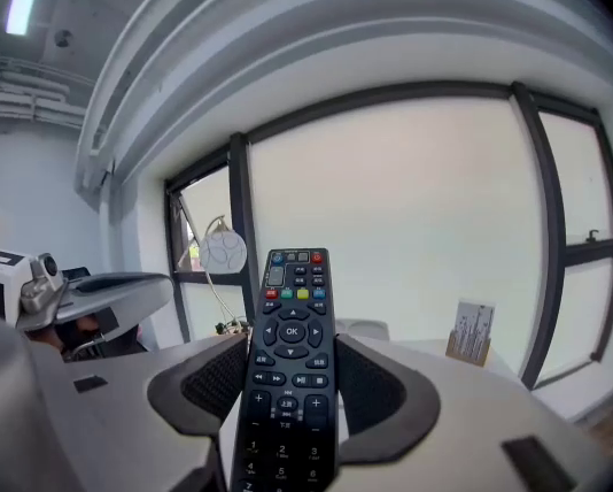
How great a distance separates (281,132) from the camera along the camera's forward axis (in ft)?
2.984

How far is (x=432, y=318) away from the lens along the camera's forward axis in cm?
69.2

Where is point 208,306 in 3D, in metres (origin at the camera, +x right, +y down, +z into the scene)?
(-0.782, 0.483, 1.213)

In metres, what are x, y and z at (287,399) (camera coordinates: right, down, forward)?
(-0.008, 0.076, 0.068)

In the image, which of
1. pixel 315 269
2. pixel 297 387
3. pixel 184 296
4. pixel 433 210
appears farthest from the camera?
pixel 184 296

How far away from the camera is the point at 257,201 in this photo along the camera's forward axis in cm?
98.8

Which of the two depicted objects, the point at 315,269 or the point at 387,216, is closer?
the point at 315,269

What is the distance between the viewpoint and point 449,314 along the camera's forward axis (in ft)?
2.172

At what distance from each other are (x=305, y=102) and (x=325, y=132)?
0.193m

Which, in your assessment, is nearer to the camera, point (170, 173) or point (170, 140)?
point (170, 140)

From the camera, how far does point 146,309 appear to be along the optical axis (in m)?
0.103

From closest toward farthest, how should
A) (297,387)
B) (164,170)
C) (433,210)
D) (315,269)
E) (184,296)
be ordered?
(297,387) → (315,269) → (433,210) → (164,170) → (184,296)

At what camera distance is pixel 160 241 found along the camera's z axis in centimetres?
121.4

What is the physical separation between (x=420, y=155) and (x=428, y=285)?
1.928 ft

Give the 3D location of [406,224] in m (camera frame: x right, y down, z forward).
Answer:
(0.449, -0.096, 0.724)

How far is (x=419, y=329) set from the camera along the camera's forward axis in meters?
0.713

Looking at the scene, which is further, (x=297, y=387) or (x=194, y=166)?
(x=194, y=166)

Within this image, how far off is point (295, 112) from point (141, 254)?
1.515 meters

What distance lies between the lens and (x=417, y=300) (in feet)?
2.355

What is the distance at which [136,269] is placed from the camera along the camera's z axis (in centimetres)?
110.4

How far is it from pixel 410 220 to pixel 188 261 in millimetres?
1618

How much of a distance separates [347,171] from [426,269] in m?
0.581

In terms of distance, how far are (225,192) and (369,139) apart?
2.974ft
